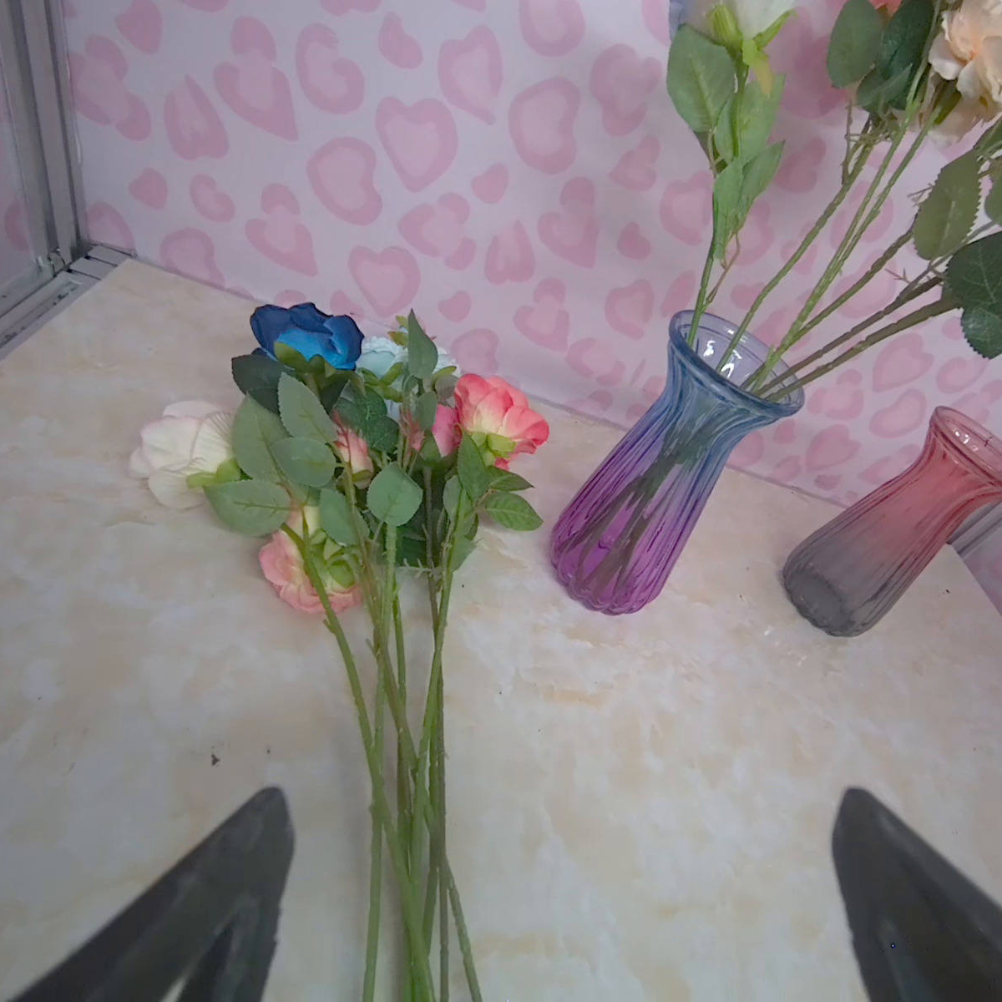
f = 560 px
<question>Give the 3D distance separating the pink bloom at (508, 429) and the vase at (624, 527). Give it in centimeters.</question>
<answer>12.6</answer>
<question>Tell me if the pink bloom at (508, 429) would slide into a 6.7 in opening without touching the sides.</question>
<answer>yep</answer>
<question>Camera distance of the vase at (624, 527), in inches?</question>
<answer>16.8</answer>
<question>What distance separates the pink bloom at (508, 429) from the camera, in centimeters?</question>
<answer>47.0</answer>
